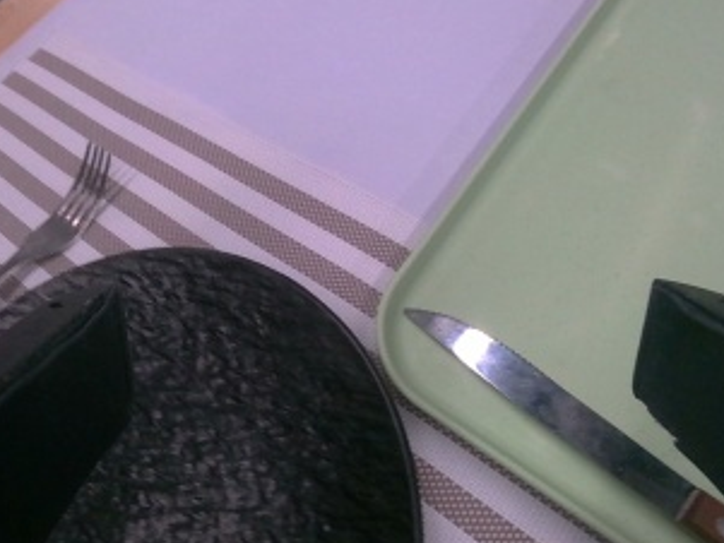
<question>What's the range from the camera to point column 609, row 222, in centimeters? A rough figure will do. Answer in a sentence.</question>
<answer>Point column 609, row 222 has a depth from the camera of 21 cm.</answer>
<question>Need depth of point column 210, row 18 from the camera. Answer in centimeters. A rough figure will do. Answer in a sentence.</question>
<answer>From where the picture was taken, point column 210, row 18 is about 31 cm away.</answer>
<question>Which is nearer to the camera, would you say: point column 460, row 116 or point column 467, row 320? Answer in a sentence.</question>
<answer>Of point column 460, row 116 and point column 467, row 320, the shallower in depth is point column 467, row 320.</answer>
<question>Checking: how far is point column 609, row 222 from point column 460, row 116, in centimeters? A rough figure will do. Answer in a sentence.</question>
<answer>The actual distance between point column 609, row 222 and point column 460, row 116 is close to 8 cm.</answer>
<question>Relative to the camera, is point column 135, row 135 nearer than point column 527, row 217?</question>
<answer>no</answer>
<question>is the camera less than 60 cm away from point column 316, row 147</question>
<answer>yes</answer>
